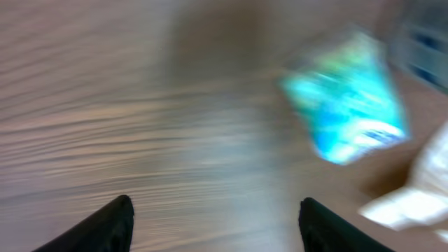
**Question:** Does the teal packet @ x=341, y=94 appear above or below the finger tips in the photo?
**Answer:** Above.

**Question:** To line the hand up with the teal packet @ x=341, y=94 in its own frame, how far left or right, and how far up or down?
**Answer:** Right 2.8 in; up 1.2 in.

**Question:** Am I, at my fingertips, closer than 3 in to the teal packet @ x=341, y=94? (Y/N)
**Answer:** N.

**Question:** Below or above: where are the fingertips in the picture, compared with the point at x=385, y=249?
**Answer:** Above.

